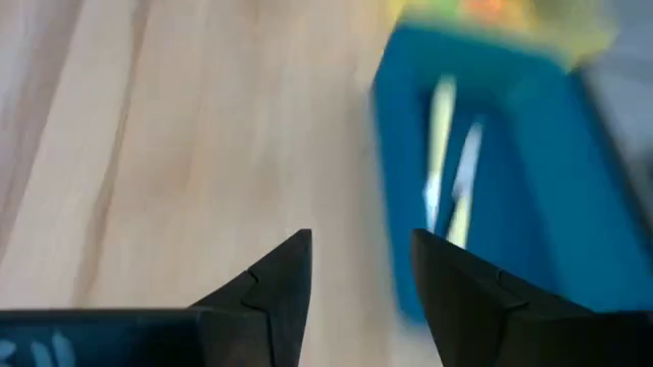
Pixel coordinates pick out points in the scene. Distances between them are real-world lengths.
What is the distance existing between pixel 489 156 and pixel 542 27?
0.27 meters

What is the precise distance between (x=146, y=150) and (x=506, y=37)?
31.7 cm

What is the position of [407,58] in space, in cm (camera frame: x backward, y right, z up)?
(-30.8, 7.4, 11.8)

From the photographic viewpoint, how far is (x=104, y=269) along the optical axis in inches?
7.60

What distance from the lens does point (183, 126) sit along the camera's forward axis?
0.24m

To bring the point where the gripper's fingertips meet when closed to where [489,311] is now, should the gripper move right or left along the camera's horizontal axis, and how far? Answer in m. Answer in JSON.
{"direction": "right", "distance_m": 0.020}

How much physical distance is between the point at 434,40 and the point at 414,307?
226mm

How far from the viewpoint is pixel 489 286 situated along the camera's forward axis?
0.07m

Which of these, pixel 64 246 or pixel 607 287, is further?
pixel 607 287

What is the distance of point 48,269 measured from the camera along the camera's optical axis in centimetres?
18.4

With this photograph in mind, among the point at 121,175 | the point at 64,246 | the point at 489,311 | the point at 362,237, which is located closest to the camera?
the point at 489,311

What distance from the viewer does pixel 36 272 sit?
0.18m

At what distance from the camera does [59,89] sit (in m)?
0.23

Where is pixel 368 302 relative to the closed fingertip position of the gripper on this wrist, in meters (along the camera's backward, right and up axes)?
(-0.127, 0.018, -0.064)

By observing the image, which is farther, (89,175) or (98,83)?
(98,83)

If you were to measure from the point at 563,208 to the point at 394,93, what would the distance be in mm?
199

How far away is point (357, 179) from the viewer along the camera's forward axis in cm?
27.4

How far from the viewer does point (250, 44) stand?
0.29 m

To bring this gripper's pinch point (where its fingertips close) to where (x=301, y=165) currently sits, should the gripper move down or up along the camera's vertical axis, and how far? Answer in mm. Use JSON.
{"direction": "up", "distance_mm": 35}

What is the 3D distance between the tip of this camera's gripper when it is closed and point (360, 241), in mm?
147

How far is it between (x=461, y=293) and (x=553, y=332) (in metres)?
0.03

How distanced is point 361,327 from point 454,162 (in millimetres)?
177

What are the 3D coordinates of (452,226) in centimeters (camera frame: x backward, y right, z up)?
(-28.0, 10.5, -3.4)

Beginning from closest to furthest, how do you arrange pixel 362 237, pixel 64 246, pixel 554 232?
1. pixel 64 246
2. pixel 362 237
3. pixel 554 232

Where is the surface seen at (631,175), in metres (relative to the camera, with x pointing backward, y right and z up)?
(-0.373, 0.342, 0.012)

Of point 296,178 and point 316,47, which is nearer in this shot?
point 296,178

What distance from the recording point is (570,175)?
0.32 metres
